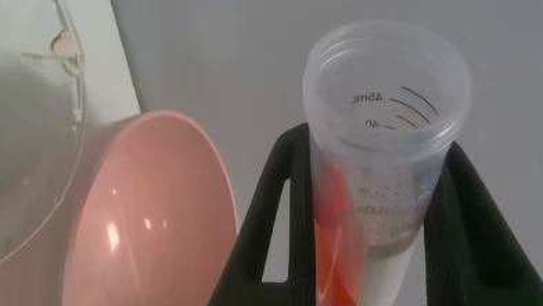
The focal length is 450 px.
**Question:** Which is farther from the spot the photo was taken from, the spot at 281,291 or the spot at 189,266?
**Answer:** spot at 189,266

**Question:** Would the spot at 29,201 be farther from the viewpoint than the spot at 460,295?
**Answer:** Yes.

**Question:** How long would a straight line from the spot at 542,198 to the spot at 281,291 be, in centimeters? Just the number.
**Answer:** 27.0

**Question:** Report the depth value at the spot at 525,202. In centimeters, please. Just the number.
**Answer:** 28.4

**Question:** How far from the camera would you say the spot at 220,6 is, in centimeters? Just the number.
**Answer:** 28.7

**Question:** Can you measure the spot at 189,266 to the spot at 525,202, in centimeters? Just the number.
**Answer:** 22.3

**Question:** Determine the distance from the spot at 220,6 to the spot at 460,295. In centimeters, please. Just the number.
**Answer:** 25.0

